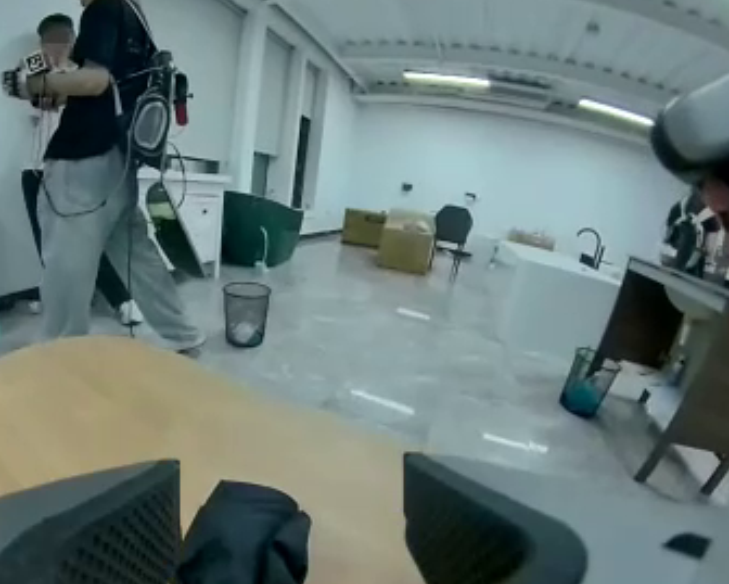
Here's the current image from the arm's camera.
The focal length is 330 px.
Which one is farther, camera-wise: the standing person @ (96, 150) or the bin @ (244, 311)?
The bin

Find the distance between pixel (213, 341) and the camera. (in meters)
1.378 meters

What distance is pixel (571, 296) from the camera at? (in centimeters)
187.2 centimeters

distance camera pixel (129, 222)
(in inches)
37.8 inches

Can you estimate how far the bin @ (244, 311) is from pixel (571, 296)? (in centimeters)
184.3 centimeters

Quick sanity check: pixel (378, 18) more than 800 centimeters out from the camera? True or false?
False

